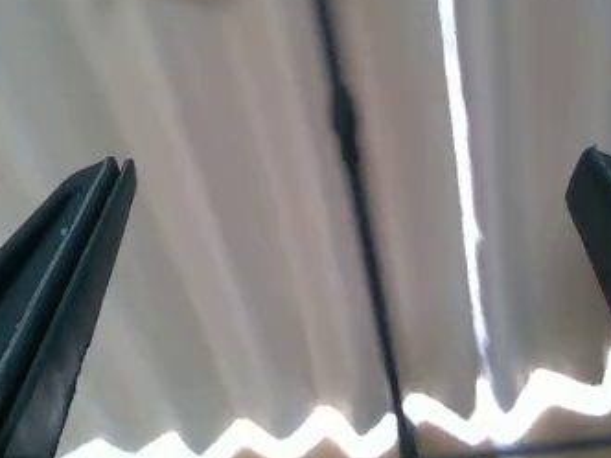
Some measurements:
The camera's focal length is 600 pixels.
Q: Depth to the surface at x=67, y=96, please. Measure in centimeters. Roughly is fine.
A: Maybe 83 cm.
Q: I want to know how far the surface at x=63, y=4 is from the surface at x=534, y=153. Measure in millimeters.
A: 679 mm
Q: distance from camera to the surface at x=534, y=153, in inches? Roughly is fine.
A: 34 in.
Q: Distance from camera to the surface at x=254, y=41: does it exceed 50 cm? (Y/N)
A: Y
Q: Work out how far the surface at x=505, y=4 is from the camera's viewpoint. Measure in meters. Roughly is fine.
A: I'd say 0.74 m.
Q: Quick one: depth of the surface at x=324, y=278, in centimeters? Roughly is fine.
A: 105 cm.
